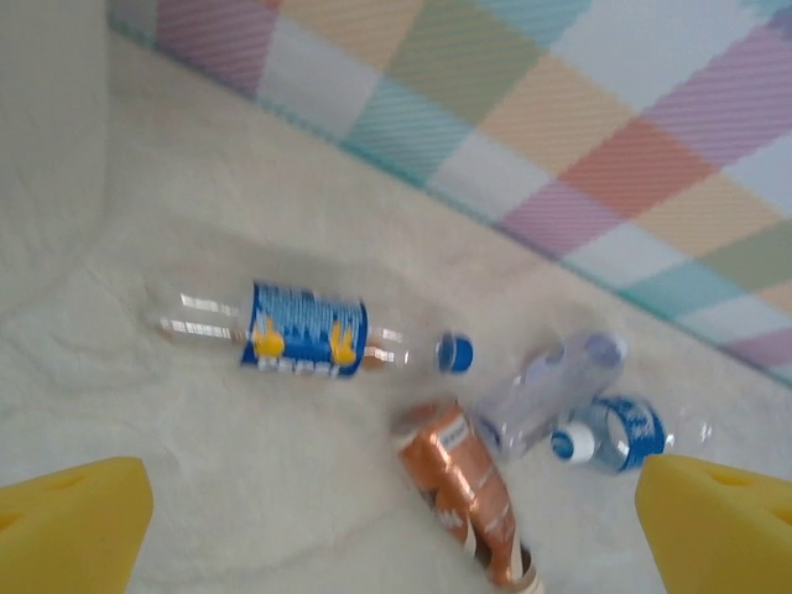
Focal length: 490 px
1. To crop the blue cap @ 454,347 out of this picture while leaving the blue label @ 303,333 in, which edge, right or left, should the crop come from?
Right
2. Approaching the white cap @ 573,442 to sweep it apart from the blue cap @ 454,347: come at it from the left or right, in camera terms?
Left
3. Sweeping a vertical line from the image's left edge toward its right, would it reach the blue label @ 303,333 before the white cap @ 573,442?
Yes
